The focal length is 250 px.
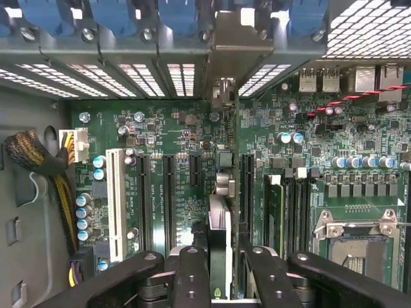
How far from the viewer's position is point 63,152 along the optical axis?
156mm

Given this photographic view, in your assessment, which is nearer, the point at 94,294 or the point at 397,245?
the point at 94,294

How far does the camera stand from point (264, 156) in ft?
0.669

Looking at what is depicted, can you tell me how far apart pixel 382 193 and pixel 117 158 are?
213 millimetres

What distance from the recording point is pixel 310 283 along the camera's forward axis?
96mm

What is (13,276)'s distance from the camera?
5.57 inches

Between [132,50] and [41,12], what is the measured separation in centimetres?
2.8

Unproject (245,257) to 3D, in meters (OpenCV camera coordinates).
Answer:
(0.017, 0.043, 0.108)

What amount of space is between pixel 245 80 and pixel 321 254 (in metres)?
0.163

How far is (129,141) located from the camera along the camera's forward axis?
198mm

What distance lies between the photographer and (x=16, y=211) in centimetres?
14.4

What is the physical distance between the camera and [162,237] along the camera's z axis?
0.669 ft

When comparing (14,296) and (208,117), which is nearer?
(14,296)

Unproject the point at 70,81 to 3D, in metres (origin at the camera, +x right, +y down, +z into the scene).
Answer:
(-0.071, -0.040, 0.132)

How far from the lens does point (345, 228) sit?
210mm

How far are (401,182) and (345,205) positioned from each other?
0.052 metres

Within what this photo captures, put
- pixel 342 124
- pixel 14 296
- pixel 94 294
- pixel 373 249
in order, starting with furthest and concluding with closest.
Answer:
pixel 373 249 → pixel 342 124 → pixel 14 296 → pixel 94 294
